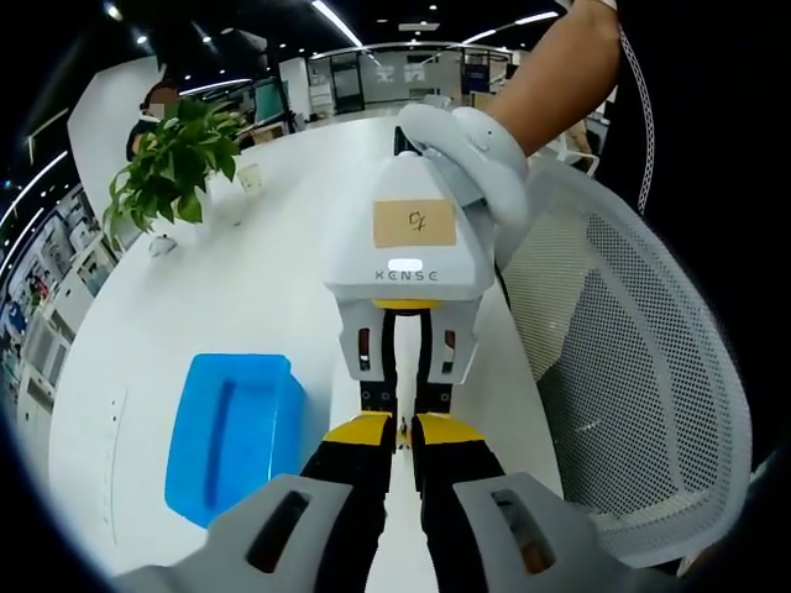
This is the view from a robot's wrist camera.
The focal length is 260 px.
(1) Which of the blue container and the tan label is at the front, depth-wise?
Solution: tan label
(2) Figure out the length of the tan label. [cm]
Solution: 2.5
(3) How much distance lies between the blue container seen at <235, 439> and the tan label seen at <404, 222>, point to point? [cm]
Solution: 26.0
